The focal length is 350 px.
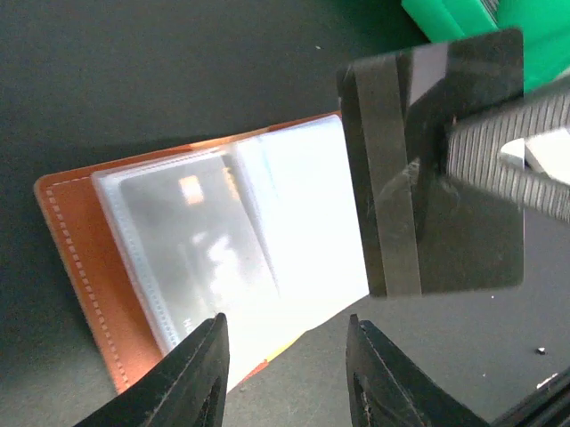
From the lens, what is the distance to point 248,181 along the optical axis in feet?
0.51

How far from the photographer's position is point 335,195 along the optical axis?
18.2 cm

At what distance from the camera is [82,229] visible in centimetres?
12.3

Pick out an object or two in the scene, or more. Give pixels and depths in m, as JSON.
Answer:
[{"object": "dark credit card", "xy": [419, 213], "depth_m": 0.117}]

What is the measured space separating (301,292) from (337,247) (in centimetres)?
3.1

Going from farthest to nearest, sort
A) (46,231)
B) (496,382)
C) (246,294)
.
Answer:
(496,382), (246,294), (46,231)

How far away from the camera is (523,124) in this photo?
0.324 ft

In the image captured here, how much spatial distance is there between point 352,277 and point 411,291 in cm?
6.1

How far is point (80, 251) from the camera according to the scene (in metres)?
0.12

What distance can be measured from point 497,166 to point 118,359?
14.3 cm

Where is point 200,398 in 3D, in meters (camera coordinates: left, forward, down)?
(0.017, 0.069, 0.036)

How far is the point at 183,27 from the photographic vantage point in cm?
15.9

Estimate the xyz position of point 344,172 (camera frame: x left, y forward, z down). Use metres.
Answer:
(-0.031, 0.188, -0.024)

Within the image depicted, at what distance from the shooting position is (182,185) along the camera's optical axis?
5.62 inches

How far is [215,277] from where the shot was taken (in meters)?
0.15

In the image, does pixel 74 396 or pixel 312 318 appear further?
pixel 312 318

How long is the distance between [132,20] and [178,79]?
30 mm

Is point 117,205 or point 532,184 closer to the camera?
point 532,184
